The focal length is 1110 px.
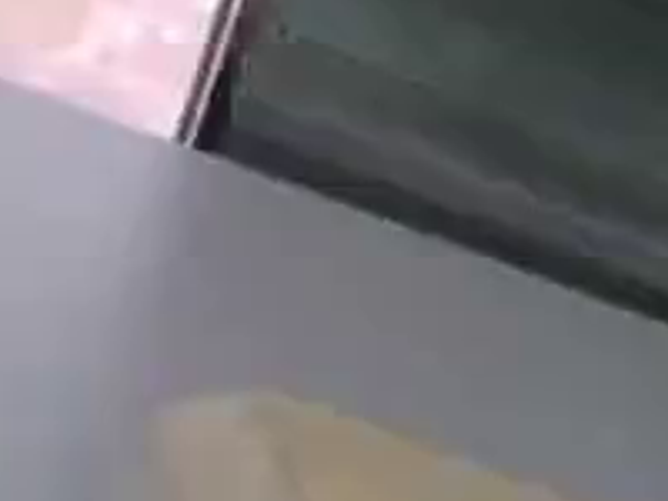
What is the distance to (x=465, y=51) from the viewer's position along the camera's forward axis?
1.469m

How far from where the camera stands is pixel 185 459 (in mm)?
275

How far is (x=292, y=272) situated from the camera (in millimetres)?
461

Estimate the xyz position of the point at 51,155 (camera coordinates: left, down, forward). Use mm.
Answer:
(124, -41, 484)

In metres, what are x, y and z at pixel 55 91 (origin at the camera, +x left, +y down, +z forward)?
(0.409, -0.227, 1.627)

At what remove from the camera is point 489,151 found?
1268mm

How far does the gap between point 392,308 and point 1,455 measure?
0.238 m

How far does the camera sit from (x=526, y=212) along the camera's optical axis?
1.155 m

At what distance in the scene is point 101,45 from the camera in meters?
1.613

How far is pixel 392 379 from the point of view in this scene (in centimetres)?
39.4

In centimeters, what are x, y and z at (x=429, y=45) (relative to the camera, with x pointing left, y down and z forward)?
(-11.7, -25.5, 146.6)

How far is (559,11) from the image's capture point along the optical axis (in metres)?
1.462

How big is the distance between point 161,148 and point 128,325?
0.223 meters

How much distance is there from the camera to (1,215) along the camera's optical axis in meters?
0.396
